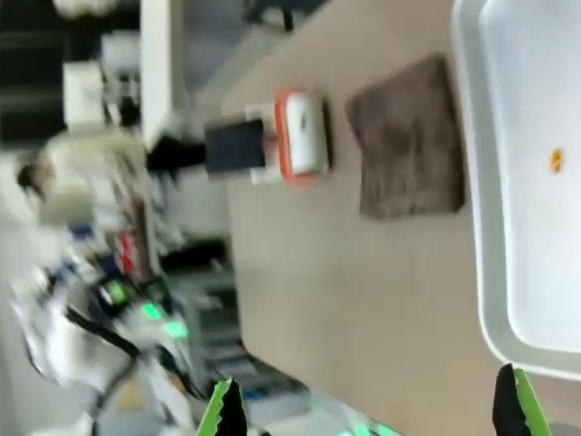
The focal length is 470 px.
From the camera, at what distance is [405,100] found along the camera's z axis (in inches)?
19.63

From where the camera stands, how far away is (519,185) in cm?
37.8

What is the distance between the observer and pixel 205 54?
11.552 feet

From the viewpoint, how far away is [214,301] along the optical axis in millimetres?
2470

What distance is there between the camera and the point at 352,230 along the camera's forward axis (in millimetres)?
624

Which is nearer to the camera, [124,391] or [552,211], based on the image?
[552,211]

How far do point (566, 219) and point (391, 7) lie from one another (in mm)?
321

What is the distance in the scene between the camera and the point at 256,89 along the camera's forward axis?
2.913 feet

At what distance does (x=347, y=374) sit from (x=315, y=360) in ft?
0.324

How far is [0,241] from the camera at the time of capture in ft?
15.894

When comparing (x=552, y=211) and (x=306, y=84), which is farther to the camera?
(x=306, y=84)

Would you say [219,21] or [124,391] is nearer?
[124,391]

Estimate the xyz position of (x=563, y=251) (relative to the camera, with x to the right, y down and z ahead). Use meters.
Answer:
(0.224, 0.024, 0.340)

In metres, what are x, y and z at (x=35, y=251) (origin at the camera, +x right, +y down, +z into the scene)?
(-3.029, 0.361, 5.007)

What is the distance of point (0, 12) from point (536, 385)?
20.160ft

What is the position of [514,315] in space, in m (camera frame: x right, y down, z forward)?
(0.204, 0.085, 0.385)

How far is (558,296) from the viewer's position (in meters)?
0.344

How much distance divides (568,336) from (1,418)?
16.952 feet

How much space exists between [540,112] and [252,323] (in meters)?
0.776

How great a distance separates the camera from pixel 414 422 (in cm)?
52.1

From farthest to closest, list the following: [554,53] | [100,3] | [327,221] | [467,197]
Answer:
[100,3], [327,221], [467,197], [554,53]

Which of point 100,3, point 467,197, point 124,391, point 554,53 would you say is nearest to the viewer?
point 554,53

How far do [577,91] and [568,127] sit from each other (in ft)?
0.100
